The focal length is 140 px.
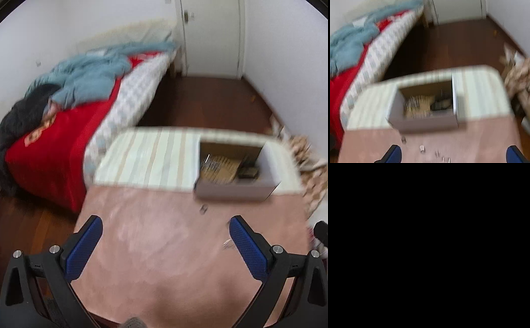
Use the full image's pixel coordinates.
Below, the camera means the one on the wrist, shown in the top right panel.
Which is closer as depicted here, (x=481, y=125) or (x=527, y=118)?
(x=481, y=125)

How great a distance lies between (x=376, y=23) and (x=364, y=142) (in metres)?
1.856

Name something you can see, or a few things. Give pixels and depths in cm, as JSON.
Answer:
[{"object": "shallow cardboard box", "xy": [424, 123], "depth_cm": 32.7}, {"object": "dark watch", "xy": [441, 104], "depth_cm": 38.3}]

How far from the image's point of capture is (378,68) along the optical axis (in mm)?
739

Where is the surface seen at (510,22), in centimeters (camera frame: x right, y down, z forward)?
(84.5, -71.2, 121.2)

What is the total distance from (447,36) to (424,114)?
1.610 metres

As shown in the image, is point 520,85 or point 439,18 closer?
point 520,85

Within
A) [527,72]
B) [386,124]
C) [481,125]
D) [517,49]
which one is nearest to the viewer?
[481,125]

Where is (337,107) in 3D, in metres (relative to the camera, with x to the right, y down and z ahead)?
(-0.420, 0.088, 0.496)

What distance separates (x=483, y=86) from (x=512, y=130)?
16.9 centimetres

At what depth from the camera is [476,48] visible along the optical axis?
141.4 cm

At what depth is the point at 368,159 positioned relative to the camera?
33.4 cm

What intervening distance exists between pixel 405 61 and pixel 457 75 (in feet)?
3.910

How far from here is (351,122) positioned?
0.470 meters

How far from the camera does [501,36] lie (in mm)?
1522

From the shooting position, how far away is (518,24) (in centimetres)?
104.3

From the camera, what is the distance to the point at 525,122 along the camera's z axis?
616 millimetres

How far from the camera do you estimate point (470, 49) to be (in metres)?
1.420
